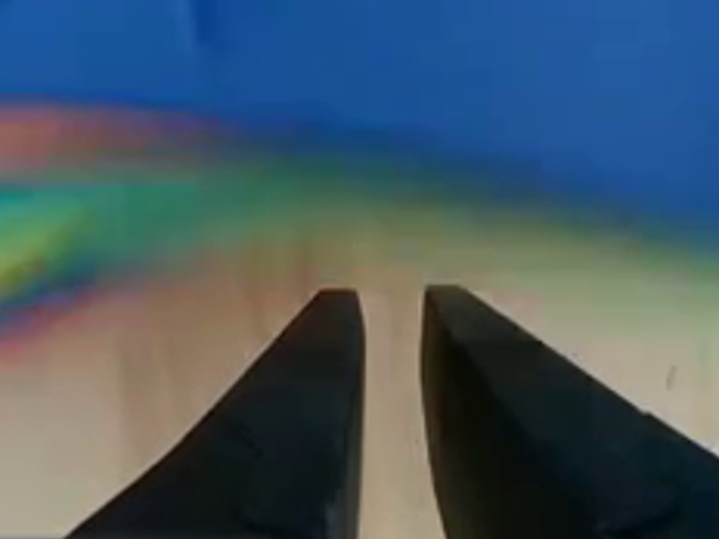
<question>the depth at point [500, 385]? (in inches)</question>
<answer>3.2 in</answer>
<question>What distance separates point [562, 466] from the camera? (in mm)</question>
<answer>68 mm</answer>
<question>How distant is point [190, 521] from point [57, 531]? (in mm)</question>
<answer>84 mm</answer>
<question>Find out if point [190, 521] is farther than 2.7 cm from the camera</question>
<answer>yes</answer>
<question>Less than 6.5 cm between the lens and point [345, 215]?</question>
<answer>no</answer>
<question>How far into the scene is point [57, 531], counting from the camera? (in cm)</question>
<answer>13.6 cm</answer>
